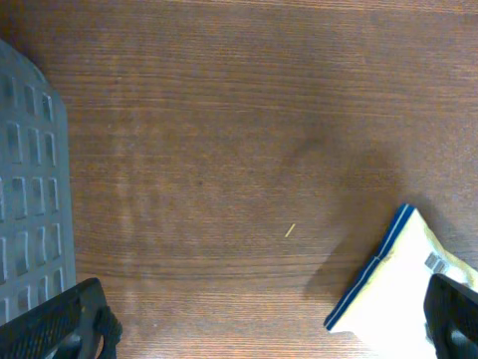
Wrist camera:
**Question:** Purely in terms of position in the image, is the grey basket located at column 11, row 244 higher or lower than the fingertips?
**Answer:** The grey basket located at column 11, row 244 is higher in the image.

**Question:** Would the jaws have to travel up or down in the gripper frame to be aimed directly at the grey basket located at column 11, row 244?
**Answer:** You'd move down.

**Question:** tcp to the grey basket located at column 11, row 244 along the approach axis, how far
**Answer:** The grey basket: 10.4cm.

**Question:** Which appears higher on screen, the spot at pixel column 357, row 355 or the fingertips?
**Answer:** The fingertips are higher in the picture.

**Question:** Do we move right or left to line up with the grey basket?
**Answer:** Left, I think.

